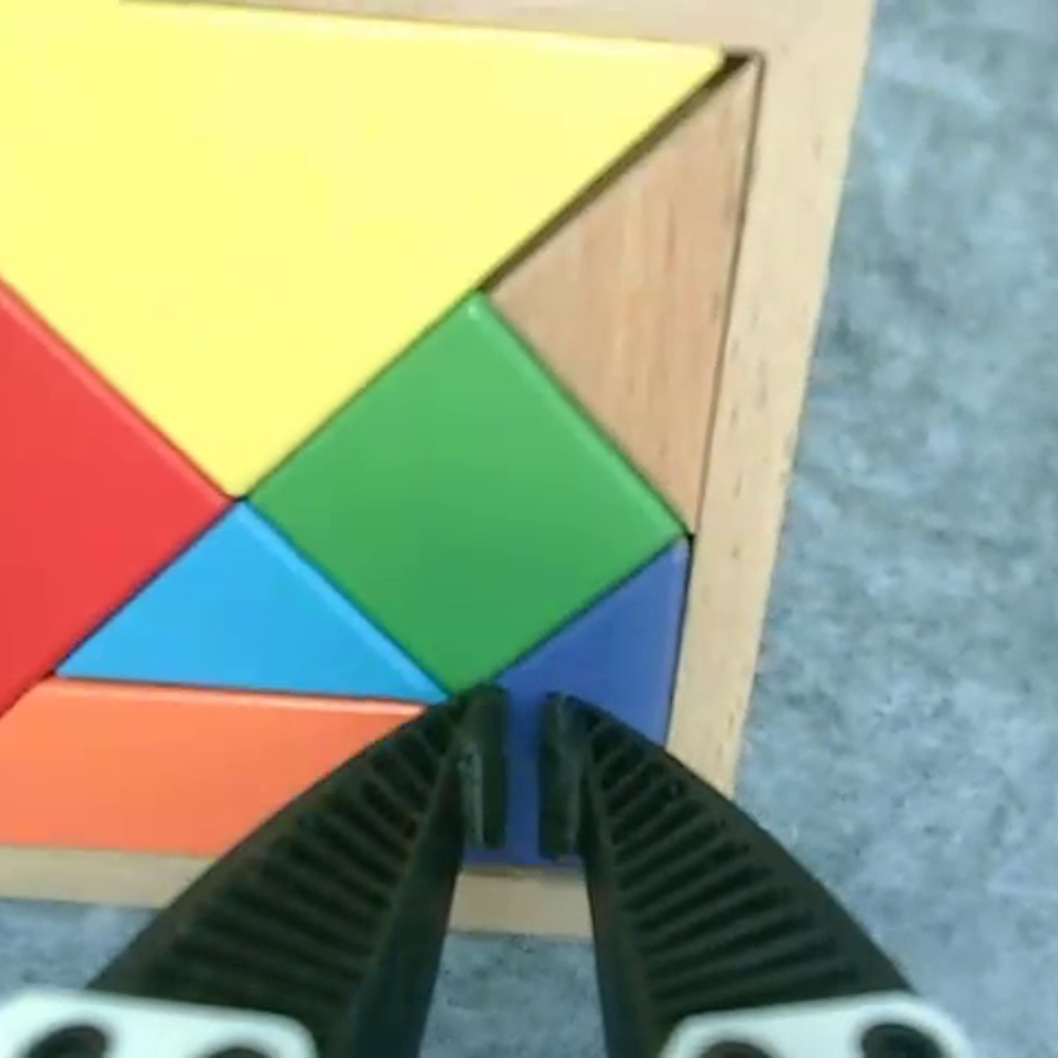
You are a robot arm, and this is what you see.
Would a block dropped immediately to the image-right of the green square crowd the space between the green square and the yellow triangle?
no

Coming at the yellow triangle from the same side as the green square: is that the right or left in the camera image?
right

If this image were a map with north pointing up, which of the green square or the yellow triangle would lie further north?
the yellow triangle

